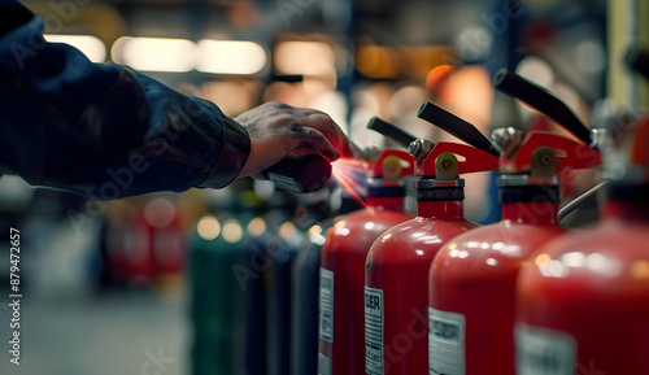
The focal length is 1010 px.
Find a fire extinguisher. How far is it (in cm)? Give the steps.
Location: (416, 257)
Edge pixels: (371, 374), (452, 143)
Apparent size = sqrt((452 - 371)^2 + (374 - 143)^2) = 245 px
Real size: about 30.9 cm
Distance = focal length * real size / apparent size = 1010 * 30.9 / 245 = 127.4 cm
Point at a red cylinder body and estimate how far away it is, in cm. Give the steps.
Location: (483, 290)
Edge pixels: (445, 373), (525, 187)
Apparent size = sqrt((525 - 445)^2 + (373 - 187)^2) = 202 px
Real size: about 22.1 cm
Distance = focal length * real size / apparent size = 1010 * 22.1 / 202 = 110.5 cm
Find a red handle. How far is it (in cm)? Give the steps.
Location: (560, 148)
Edge pixels: (501, 160), (600, 153)
Apparent size = sqrt((600 - 501)^2 + (160 - 153)^2) = 99 px
Real size: about 11.7 cm
Distance = focal length * real size / apparent size = 1010 * 11.7 / 99 = 119.4 cm
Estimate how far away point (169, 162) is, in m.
1.421
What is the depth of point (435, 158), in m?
1.292
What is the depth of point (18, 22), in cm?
141.3
